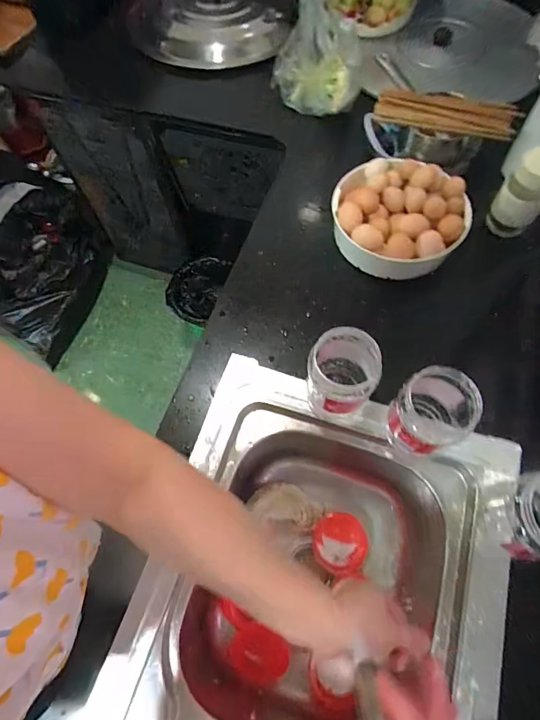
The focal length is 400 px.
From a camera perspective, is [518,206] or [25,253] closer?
[518,206]

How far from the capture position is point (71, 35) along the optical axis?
1090 millimetres

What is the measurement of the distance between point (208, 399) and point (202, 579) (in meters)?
0.32

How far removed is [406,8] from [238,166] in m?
0.46

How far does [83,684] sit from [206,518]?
37.7cm

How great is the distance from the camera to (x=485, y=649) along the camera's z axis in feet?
1.50

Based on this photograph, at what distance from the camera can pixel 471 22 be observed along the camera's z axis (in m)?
0.80

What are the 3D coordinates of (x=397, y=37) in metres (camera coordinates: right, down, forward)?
(0.277, -0.700, 0.862)

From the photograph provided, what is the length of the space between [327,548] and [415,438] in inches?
11.51

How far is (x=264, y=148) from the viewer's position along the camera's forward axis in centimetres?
90.8

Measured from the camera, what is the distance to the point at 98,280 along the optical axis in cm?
152.1

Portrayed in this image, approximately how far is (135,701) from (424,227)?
0.76 meters

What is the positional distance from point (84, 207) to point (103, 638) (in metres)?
1.31

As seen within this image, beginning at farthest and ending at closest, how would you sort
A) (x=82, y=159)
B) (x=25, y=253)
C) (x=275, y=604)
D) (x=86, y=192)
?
1. (x=25, y=253)
2. (x=86, y=192)
3. (x=82, y=159)
4. (x=275, y=604)

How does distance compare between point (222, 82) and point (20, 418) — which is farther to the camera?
point (222, 82)

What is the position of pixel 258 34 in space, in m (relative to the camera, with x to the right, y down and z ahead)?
(-0.025, -0.741, 0.906)

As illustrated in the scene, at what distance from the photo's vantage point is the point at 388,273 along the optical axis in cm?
66.1

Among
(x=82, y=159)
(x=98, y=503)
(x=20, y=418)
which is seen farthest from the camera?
(x=82, y=159)

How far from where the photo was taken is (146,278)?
4.895ft

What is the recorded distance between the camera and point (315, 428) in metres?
0.60

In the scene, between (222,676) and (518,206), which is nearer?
(222,676)

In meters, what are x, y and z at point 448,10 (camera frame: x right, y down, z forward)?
(0.366, -0.716, 0.815)

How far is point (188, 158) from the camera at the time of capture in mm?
999
